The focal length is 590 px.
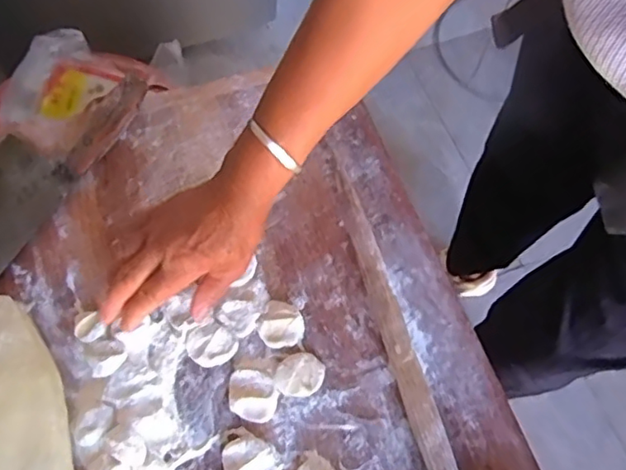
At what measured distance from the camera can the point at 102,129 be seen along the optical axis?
1.818ft

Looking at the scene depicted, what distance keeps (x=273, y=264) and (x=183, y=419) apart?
15.3 cm

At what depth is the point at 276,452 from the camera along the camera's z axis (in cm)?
46.2

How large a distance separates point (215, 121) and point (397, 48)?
23.3 centimetres

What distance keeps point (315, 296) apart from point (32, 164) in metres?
0.29

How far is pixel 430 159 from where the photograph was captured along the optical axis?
1.28 m

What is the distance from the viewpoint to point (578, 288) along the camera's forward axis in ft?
2.12

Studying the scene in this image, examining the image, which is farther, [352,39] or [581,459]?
[581,459]

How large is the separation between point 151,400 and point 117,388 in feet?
0.09

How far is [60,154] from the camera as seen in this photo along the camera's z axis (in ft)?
1.79

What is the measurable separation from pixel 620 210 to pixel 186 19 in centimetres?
104.4

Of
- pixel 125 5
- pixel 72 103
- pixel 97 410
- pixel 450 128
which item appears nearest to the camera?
pixel 97 410

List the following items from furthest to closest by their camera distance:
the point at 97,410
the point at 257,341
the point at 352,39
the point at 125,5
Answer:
the point at 125,5, the point at 257,341, the point at 97,410, the point at 352,39

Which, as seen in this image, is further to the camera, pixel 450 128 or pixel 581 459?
pixel 450 128

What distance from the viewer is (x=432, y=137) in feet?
4.24

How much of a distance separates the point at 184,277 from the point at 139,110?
221mm

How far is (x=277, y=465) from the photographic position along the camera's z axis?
45.8cm

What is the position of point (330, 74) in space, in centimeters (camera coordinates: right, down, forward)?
(1.2, -11.0, 40.6)

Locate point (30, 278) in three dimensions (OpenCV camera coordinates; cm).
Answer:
(-24.7, 3.8, 50.3)

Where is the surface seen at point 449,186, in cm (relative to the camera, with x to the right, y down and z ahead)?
(28.6, -10.3, 126.1)

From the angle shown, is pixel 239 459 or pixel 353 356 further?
pixel 353 356

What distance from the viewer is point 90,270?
513 mm

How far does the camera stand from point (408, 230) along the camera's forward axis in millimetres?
557
